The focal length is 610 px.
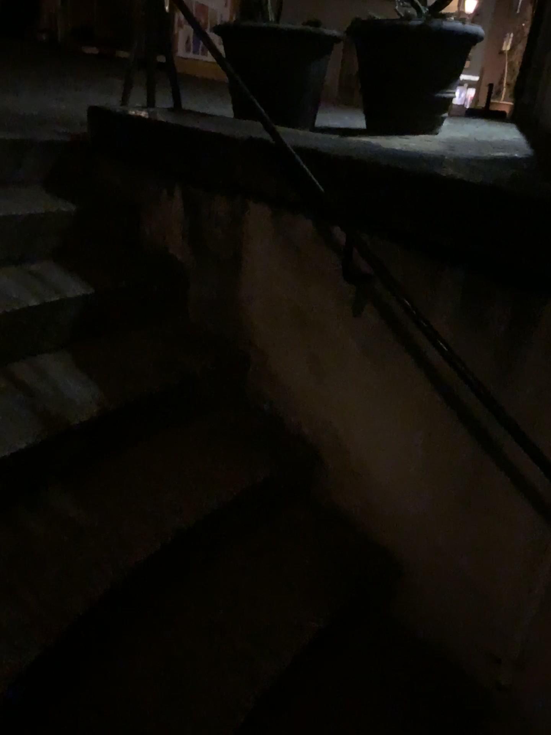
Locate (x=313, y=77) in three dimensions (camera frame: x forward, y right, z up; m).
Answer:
(2.34, 0.15, 1.08)

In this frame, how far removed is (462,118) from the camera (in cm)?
338

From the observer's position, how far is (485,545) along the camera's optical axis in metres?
1.44

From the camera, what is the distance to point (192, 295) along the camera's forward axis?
2074 millimetres

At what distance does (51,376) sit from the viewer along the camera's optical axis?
5.35ft

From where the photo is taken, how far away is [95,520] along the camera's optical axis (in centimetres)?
140

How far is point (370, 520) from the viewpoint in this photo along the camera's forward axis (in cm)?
170

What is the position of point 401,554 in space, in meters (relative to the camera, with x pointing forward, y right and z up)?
(1.64, 0.34, -0.52)

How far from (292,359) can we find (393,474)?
1.42 feet

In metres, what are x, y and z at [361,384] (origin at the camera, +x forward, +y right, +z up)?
(1.60, 0.23, -0.07)

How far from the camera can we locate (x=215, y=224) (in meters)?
1.91

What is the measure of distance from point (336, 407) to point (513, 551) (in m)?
0.57

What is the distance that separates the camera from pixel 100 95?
13.5ft

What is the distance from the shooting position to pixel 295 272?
169 cm
